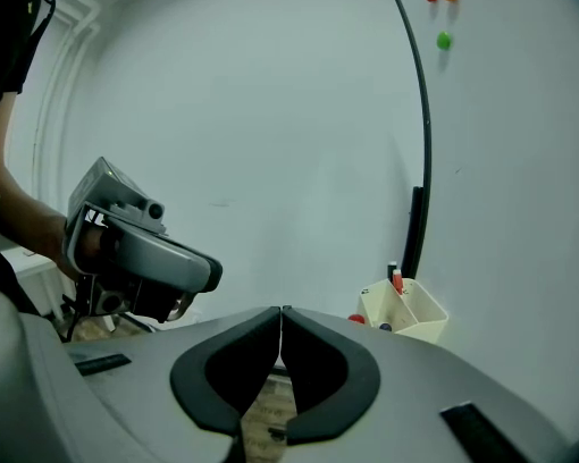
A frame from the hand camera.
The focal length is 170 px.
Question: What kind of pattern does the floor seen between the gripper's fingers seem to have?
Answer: A brown wood-like grain

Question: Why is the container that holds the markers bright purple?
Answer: It isn't purple; it's cream-colored.

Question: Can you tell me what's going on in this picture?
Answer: A gripper with black fingers faces a large white board with a cream marker holder on it, while a person on the left holds a grey handheld device.

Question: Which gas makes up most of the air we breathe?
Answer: Nitrogen

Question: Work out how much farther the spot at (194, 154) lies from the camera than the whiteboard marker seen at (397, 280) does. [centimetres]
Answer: 44.4 cm

